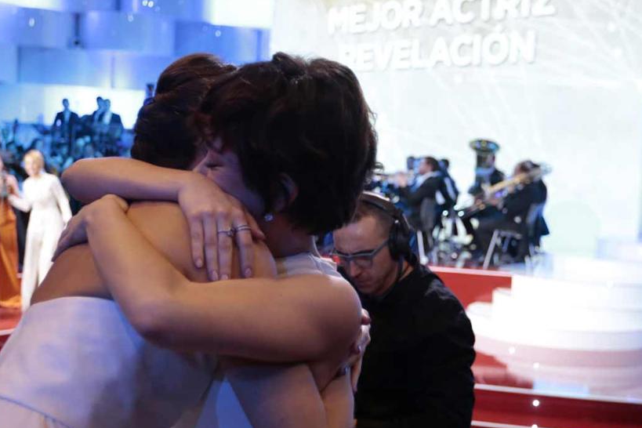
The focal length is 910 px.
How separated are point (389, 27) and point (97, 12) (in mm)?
5509

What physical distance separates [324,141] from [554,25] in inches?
412

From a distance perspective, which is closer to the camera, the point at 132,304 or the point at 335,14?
the point at 132,304

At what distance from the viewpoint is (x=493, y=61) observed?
1132 centimetres

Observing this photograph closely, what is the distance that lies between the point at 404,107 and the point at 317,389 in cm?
1122

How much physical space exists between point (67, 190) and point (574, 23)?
33.8 ft

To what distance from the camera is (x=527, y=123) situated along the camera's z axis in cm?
1115

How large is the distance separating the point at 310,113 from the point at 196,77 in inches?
12.9

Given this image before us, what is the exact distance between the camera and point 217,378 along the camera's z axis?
1.06m

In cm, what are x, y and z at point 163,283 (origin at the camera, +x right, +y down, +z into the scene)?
(-16, 7, 92)

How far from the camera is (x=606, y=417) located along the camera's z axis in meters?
4.82

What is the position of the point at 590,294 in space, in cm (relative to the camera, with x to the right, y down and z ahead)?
(210, 63, 726)

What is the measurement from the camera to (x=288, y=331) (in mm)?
941

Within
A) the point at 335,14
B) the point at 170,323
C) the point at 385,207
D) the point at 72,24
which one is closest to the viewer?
the point at 170,323

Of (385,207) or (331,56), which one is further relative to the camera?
(331,56)

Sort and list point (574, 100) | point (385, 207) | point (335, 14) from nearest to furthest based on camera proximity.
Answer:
point (385, 207) → point (574, 100) → point (335, 14)

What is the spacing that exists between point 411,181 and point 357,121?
879cm

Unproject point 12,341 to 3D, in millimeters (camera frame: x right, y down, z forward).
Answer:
(-353, 145, 1014)

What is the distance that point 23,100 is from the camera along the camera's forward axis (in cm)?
1515

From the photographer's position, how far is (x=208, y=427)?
44.2 inches

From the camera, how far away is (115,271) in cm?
94

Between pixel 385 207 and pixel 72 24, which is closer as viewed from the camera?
pixel 385 207

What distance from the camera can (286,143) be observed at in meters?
0.98
